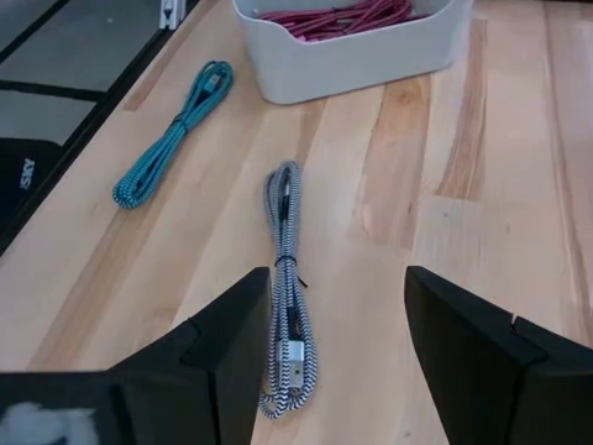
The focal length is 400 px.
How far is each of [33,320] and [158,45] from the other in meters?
0.30

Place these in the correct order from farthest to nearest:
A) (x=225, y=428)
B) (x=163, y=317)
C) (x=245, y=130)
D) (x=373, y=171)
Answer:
(x=245, y=130), (x=373, y=171), (x=163, y=317), (x=225, y=428)

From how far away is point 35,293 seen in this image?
0.26 meters

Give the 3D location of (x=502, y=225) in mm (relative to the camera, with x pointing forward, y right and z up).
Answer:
(261, 136, -2)

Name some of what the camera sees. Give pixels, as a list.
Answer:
- black-and-white braided cable (285,297)

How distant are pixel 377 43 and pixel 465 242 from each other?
17.0 cm

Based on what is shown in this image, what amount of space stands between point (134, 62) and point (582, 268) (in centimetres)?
42.1

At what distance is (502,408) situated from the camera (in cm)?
6.4

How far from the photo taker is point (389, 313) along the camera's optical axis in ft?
0.77

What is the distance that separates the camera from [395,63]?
334 mm

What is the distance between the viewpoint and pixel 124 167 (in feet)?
1.06

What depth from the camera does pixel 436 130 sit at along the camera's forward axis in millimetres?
315

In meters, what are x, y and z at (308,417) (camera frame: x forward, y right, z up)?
(0.208, 0.006, -0.100)

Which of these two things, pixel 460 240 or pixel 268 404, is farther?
pixel 460 240

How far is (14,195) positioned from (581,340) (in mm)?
388

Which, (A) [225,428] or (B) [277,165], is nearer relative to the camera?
(A) [225,428]

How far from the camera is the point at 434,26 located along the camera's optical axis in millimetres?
312

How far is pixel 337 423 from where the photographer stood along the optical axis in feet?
0.67
